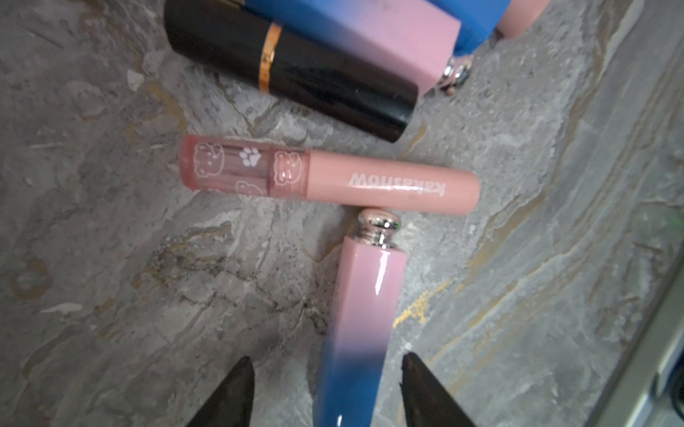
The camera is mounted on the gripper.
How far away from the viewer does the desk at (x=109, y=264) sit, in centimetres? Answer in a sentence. The range from the camera to the desk at (x=109, y=264) is 8.6 cm.
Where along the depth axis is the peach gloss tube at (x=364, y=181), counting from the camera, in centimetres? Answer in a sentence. The camera is separated from the peach gloss tube at (x=364, y=181) by 8.7 cm.
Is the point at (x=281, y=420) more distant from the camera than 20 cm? no
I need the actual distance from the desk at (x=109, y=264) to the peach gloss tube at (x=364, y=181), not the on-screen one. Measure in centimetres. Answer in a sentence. The direct distance between the desk at (x=109, y=264) and the peach gloss tube at (x=364, y=181) works out to 9.5 cm.
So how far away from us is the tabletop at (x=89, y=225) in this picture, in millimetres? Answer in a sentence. The depth of the tabletop at (x=89, y=225) is 84 mm.
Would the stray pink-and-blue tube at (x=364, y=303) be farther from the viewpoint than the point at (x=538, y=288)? no
